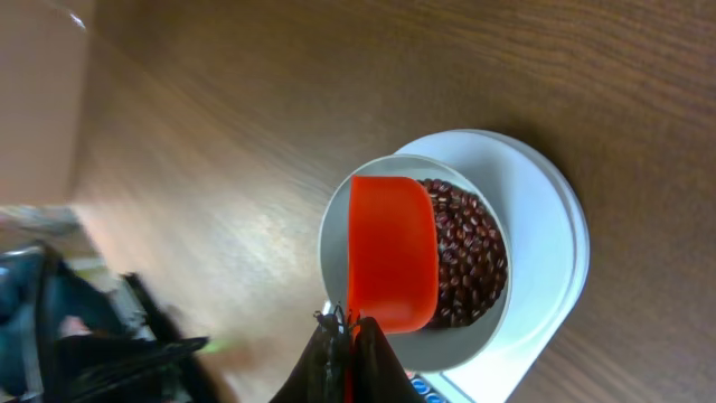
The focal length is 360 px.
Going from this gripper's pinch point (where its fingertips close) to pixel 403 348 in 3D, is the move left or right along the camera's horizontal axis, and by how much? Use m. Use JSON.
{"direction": "right", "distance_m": 0.029}

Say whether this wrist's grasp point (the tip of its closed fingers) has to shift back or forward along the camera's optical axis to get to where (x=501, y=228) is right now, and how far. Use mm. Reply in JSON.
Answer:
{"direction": "forward", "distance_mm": 75}

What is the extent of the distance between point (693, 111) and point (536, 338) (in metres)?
0.15

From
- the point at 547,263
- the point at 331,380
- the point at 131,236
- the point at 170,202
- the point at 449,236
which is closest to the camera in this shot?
the point at 331,380

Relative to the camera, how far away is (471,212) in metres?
0.22

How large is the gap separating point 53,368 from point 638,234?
0.31m

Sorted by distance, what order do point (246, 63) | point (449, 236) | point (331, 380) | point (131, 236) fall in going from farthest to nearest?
point (131, 236)
point (246, 63)
point (449, 236)
point (331, 380)

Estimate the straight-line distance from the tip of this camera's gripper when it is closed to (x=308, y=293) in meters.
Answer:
0.28

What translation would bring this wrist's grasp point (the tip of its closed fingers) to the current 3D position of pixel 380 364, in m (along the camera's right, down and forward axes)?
(0.005, -0.005, -0.029)

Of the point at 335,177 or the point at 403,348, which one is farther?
the point at 335,177

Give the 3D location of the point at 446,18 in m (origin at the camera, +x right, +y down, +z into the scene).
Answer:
(0.069, -0.137, 0.271)

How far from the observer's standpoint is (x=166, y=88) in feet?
1.74

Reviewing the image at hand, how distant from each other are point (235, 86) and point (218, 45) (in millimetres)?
66

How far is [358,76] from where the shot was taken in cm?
32.1

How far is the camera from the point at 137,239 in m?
0.60

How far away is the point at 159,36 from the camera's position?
53.9 centimetres

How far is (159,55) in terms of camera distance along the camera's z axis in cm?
54.0

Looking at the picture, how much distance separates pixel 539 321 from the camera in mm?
204

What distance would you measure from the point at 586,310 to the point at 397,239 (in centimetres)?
18.2

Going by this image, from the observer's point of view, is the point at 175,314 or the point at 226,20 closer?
the point at 226,20

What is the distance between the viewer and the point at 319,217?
354mm

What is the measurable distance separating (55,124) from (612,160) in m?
0.95

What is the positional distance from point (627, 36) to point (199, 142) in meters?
0.45

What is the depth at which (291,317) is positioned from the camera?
0.38 metres

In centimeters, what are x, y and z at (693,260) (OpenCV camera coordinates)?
(18.0, 3.2, 19.2)

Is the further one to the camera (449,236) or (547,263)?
(449,236)

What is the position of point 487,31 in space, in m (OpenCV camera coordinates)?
(0.093, -0.118, 0.253)
